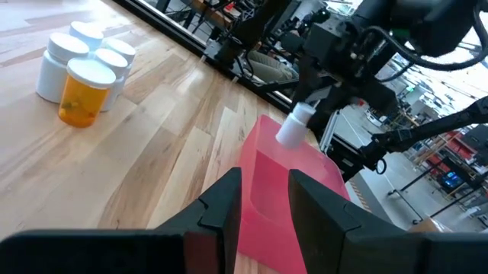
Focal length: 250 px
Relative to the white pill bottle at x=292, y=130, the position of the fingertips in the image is lower.
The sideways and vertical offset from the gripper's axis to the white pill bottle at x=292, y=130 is 6.4 cm right and 6.7 cm down.
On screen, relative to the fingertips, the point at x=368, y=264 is lower.
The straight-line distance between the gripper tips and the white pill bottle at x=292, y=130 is 29.6 cm.
